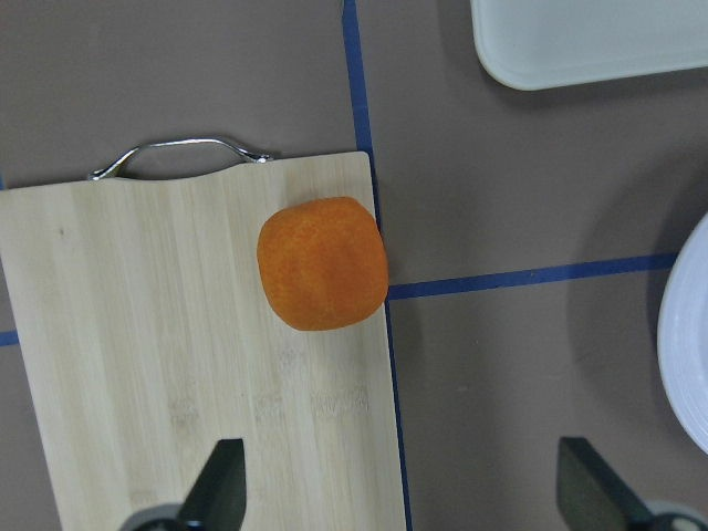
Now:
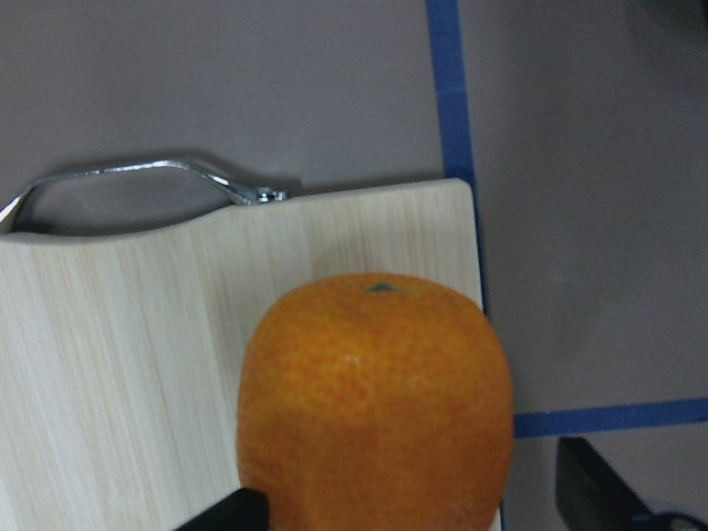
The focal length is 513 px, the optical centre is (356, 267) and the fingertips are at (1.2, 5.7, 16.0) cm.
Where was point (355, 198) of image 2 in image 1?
[310, 159]
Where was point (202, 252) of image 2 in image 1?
[228, 187]
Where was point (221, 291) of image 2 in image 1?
[237, 209]
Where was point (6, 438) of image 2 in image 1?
[102, 298]
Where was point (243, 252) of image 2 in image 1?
[250, 188]
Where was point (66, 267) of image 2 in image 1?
[151, 195]
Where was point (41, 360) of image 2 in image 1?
[130, 249]
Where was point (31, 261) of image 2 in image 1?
[131, 192]
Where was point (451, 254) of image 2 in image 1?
[359, 190]
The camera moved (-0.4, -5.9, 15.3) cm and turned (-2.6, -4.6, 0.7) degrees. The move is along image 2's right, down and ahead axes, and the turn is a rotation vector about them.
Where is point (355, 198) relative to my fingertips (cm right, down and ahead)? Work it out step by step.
In image 1: (310, 159)
Lens distortion: small
With the camera's turn undone = (310, 159) rotated by (2.6, 4.6, -0.7) degrees = (350, 135)
Shift in y = 135 - 198 = -63 px
Pixels from centre = 135 - 267 = -132 px
Depth = (focal length × move down - pixels from centre × move ahead) / shift = (513 × (-5.9) - (-132) × 15.3) / (-63) = (-3026.7 - (-2019.6)) / (-63) = -1007.1 / (-63) = 16.0 cm
Right of the camera = (x - centre x) × depth / focal length = (355 - 356) × 16.0 / 513 = 0.0 cm
Down from the camera = (y - centre y) × depth / focal length = (198 - 267) × 16.0 / 513 = -2.2 cm
Offset = (right, down, depth) - fingertips = (0.0, -2.2, 16.0) - (1.2, 5.7, 16.0) = (-1.2, -7.9, 0.0) cm
If I closed now, would that point be between the fingertips? no
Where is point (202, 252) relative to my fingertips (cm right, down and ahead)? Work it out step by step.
In image 1: (228, 187)
Lens distortion: small
With the camera's turn undone = (228, 187) rotated by (2.6, 4.6, -0.7) degrees = (269, 166)
Shift in y = 166 - 252 = -86 px
Pixels from centre = 166 - 267 = -101 px
Depth = (focal length × move down - pixels from centre × move ahead) / shift = (513 × (-5.9) - (-101) × 15.3) / (-86) = (-3026.7 - (-1545.3)) / (-86) = -1481.4 / (-86) = 17.2 cm
Right of the camera = (x - centre x) × depth / focal length = (202 - 356) × 17.2 / 513 = -5.2 cm
Down from the camera = (y - centre y) × depth / focal length = (252 - 267) × 17.2 / 513 = -0.5 cm
Offset = (right, down, depth) - fingertips = (-5.2, -0.5, 17.2) - (1.2, 5.7, 16.0) = (-6.4, -6.2, 1.2) cm
If I closed now, would that point be between the fingertips? no
